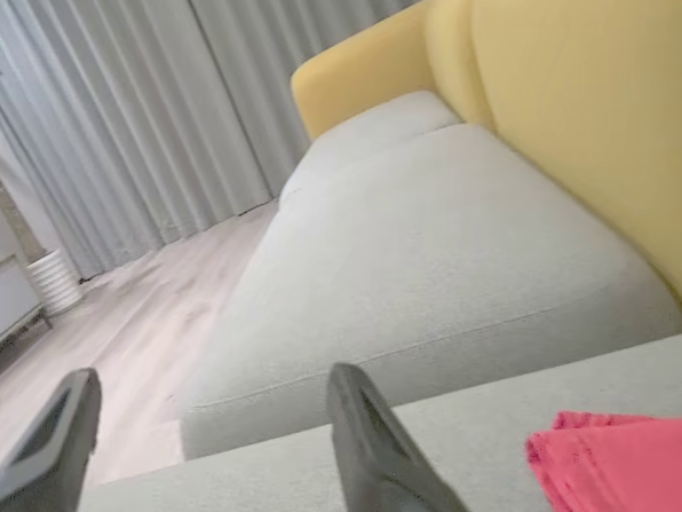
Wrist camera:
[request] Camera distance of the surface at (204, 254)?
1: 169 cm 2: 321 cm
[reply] 2
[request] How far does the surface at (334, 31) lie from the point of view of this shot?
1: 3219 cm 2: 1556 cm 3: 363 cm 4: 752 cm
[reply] 3
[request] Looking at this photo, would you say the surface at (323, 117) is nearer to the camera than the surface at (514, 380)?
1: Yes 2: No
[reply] 2
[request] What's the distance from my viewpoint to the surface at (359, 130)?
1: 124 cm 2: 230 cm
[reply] 2
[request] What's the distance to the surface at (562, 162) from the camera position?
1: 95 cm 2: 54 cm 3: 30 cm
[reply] 1
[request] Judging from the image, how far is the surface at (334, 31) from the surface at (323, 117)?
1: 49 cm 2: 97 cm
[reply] 2
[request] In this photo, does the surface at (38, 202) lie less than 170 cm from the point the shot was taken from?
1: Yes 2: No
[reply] 2
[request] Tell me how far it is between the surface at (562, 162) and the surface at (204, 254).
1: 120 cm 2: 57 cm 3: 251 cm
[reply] 3
